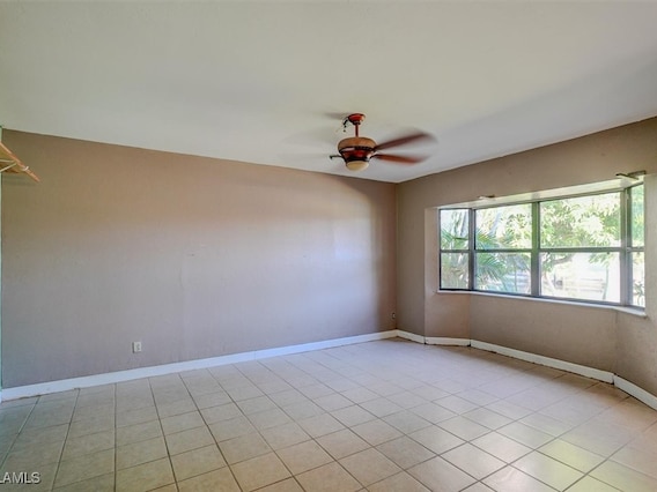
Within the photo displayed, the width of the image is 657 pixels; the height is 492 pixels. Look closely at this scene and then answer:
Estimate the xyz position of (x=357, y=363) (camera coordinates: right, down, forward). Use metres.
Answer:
(0.38, 1.53, 4.47)

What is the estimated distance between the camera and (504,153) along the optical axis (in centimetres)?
429

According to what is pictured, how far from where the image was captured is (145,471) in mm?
2276

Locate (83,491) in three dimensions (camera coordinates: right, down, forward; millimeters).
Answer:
(-1470, 1477, 2079)

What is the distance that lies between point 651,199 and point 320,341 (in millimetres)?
4146

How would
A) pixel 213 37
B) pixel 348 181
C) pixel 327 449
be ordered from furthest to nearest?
1. pixel 348 181
2. pixel 327 449
3. pixel 213 37

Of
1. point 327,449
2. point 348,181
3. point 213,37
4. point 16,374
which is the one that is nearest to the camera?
point 213,37

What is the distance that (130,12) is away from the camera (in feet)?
5.82

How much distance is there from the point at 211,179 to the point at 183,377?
2.41 metres

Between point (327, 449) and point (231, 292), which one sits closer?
point (327, 449)

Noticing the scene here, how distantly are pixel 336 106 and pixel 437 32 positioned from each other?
109cm

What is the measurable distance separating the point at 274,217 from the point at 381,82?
2735 mm

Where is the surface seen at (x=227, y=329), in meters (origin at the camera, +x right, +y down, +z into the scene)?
(-1.31, 1.09, 4.47)

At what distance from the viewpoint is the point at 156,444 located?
2.60 meters

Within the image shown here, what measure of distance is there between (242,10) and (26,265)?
3.40 m

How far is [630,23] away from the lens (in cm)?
184

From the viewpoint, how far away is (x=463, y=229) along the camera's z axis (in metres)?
5.40

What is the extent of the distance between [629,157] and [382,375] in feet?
11.0

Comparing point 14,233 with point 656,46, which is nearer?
point 656,46

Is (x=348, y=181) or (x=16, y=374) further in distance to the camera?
(x=348, y=181)

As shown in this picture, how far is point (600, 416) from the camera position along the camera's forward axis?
117 inches

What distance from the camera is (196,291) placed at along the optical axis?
429 centimetres

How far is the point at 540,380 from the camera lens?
3777 millimetres
